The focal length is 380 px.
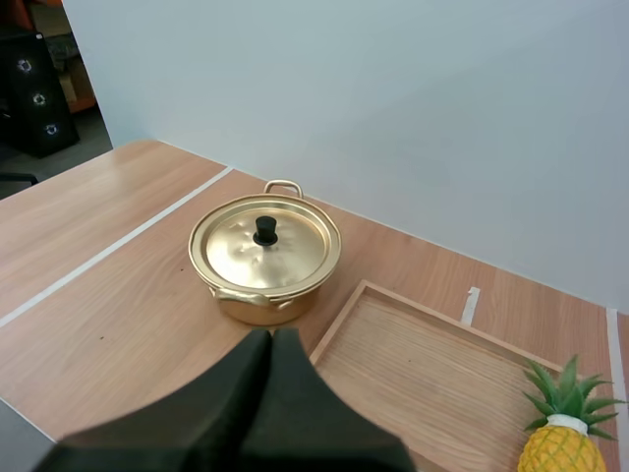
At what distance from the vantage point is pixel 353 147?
541 mm

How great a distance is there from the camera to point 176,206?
1.930 ft

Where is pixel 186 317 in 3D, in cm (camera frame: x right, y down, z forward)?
(-14.9, 8.8, 43.4)

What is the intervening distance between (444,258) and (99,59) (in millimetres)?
704

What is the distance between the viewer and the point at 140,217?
0.563 metres

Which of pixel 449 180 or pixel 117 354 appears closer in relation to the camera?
pixel 117 354

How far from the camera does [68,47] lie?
6.543 feet

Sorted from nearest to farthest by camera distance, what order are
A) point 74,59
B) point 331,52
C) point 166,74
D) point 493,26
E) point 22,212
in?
point 493,26 → point 331,52 → point 22,212 → point 166,74 → point 74,59

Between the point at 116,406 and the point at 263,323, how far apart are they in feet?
0.521

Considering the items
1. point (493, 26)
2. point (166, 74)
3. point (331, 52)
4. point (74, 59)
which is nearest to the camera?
point (493, 26)

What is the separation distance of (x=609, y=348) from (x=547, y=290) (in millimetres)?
95

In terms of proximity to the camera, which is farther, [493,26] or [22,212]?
[22,212]

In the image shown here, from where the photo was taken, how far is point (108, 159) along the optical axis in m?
0.680

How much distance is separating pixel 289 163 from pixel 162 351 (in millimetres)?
347

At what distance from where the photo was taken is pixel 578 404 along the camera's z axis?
0.312m

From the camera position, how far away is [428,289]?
1.623ft

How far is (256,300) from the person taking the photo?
1.135 ft

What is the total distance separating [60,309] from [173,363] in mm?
157

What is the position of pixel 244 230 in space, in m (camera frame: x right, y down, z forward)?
(-0.084, -0.011, 0.441)

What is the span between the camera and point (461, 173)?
0.485 metres

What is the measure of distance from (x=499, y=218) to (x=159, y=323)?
0.437 metres

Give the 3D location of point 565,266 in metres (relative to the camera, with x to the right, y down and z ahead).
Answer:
(0.321, 0.035, 0.487)
